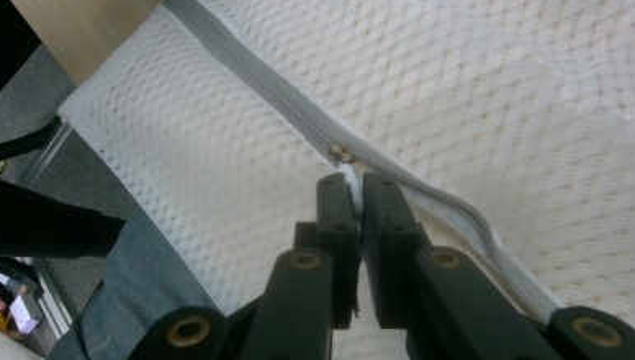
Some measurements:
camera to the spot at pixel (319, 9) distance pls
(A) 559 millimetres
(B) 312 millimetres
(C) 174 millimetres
C
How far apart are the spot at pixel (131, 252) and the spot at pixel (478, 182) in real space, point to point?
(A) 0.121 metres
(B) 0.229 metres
B
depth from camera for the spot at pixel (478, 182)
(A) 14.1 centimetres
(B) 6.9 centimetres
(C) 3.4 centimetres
A
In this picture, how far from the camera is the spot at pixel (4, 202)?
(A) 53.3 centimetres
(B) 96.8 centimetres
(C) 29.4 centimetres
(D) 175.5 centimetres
C
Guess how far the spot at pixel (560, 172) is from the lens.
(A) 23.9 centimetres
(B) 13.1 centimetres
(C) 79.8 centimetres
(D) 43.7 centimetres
B
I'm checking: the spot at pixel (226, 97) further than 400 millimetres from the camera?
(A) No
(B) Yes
A
